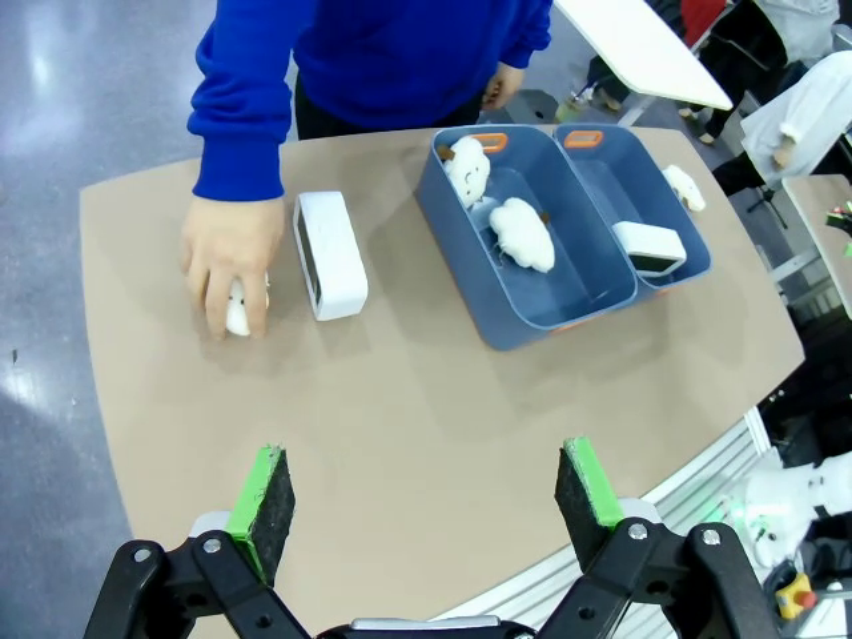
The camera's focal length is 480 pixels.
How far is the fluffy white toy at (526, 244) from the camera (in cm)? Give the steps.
True size ≈ 10.0 cm
Opposite edges: (506, 203), (540, 272)
Size in pixels = sqrt((540 - 506)^2 + (272 - 203)^2) = 77 px
Distance from the camera = focal length * true size / size in pixels = 480 * 10.0 / 77 = 62.3 cm
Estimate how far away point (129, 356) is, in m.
0.436
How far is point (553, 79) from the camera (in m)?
2.358
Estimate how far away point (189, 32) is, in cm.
175.7
